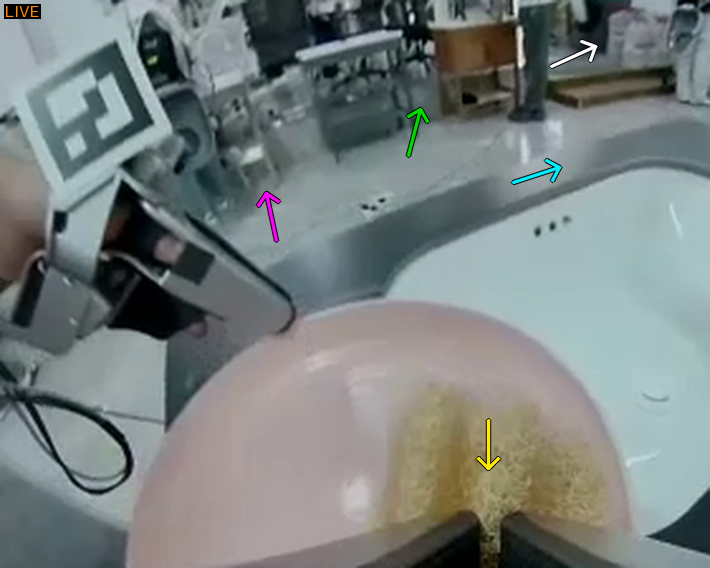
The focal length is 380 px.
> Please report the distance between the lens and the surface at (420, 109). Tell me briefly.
From the lens, the surface at (420, 109) is about 3.14 metres away.
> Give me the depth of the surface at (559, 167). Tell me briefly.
The surface at (559, 167) is at a depth of 0.42 metres.
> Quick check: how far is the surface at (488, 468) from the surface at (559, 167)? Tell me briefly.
The distance of the surface at (488, 468) from the surface at (559, 167) is about 0.43 metres.
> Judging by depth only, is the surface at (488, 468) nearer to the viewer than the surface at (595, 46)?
yes
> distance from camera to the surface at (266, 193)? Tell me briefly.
The camera is separated from the surface at (266, 193) by 2.78 metres.
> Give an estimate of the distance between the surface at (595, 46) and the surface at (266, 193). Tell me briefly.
As the crow flies, the surface at (595, 46) to the surface at (266, 193) is 3.50 metres.
